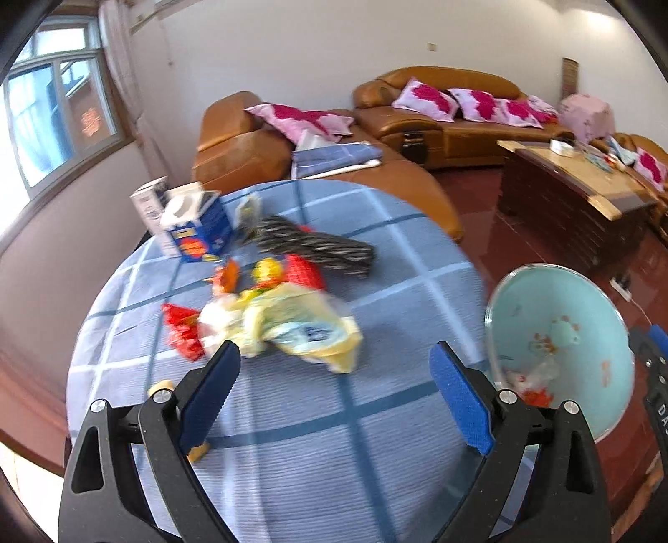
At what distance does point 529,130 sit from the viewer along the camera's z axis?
1562 mm

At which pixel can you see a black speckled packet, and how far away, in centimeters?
(317, 247), 25.4 centimeters

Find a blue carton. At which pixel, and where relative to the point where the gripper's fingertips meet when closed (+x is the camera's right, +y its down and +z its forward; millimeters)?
[201,230], offset (-180, -95, 182)

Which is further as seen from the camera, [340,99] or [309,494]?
[340,99]

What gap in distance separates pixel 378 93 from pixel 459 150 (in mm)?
870

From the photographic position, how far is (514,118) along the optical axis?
161.3 centimetres

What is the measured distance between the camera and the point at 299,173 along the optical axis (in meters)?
1.030

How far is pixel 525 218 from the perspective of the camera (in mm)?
1131

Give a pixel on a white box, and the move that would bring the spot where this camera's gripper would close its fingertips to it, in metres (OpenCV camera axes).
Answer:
[148, 201], offset (-0.275, -0.144, 0.168)

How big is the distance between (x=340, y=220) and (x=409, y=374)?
9.20 inches

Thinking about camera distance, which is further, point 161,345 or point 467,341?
point 161,345

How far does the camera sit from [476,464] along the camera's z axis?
0.397 ft

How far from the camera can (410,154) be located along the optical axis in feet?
5.300

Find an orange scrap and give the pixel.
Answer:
(228, 276)

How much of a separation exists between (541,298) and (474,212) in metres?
1.305

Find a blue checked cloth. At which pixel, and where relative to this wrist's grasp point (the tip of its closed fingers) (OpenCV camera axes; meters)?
(317,451), offset (-0.011, 0.089, 0.020)

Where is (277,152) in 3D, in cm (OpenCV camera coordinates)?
(-27.0, -58.2, 111.4)

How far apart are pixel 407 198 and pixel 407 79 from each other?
1.801 metres

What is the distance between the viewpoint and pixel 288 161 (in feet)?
3.775

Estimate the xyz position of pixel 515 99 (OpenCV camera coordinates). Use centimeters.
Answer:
(200.7, -194.3, 180.4)

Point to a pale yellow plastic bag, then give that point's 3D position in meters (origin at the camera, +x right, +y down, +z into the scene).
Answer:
(305, 330), at (-0.021, 0.040, 0.182)

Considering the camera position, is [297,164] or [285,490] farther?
[297,164]

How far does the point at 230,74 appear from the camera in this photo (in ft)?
5.596
